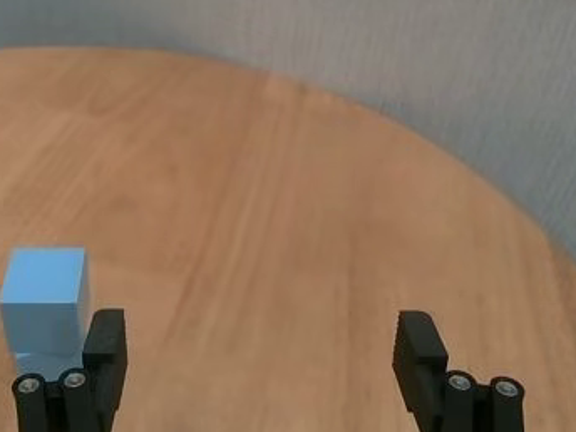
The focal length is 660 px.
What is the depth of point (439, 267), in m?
0.365
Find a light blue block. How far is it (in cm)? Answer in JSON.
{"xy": [44, 300], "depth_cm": 25.2}
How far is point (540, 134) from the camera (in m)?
0.459
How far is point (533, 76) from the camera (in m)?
0.442
